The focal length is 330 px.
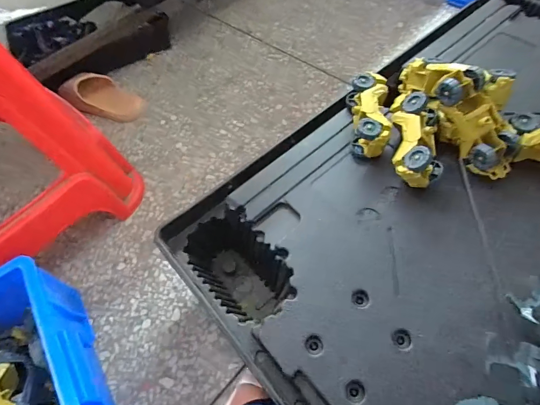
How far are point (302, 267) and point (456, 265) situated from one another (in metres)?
0.214

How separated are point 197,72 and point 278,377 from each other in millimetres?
803

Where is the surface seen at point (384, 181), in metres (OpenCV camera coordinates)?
(0.189, -0.035, 0.546)

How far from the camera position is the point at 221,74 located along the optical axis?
0.924 metres

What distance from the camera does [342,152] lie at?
583 mm

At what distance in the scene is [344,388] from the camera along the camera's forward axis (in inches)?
15.85

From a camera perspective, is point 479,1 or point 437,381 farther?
point 479,1

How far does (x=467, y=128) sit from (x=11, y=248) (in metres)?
0.750

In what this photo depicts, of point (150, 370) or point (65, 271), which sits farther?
point (65, 271)

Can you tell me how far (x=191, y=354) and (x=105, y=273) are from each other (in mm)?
235

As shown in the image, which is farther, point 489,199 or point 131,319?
point 131,319

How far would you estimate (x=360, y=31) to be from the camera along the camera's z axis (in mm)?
923

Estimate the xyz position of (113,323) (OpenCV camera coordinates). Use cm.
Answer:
(-27.7, 21.4, 59.9)

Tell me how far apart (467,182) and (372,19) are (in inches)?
25.94

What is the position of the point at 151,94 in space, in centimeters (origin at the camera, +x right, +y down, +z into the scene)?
(-31.6, -29.1, 90.4)

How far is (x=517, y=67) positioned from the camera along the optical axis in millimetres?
642

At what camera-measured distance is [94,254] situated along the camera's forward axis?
671 mm

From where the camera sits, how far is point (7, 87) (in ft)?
1.581

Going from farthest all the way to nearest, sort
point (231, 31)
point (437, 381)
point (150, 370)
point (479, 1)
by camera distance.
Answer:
point (231, 31) > point (479, 1) > point (150, 370) > point (437, 381)

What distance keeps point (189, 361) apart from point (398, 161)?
1.540ft

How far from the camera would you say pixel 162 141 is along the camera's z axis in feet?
2.655

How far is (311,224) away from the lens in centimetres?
51.9

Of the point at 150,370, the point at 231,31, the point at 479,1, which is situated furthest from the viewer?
the point at 231,31
